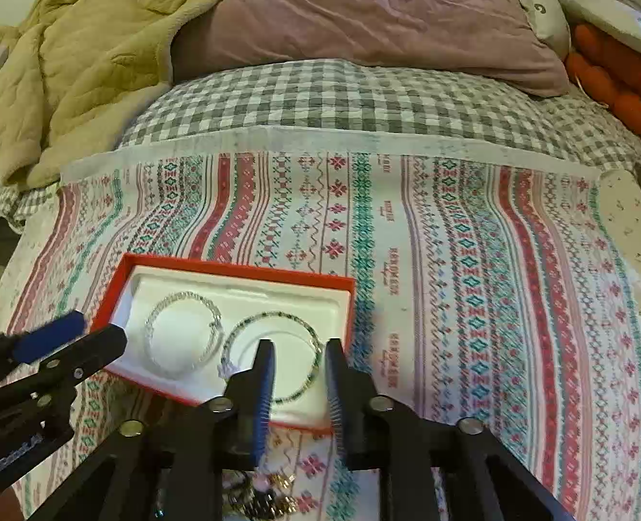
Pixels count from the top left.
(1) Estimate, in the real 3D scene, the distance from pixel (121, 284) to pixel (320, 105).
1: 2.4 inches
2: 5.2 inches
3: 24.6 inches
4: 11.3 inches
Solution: 4
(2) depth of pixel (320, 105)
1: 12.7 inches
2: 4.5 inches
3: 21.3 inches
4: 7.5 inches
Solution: 1
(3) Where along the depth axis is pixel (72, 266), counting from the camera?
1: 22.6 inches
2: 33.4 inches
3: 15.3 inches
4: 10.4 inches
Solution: 4
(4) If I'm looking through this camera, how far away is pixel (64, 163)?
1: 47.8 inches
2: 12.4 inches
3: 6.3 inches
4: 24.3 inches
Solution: 2
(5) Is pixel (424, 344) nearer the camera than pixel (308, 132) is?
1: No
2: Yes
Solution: 2
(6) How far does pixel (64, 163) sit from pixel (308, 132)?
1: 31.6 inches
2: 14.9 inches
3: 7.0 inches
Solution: 2
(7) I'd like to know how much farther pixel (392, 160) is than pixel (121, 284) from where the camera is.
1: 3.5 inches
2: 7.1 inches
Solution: 1
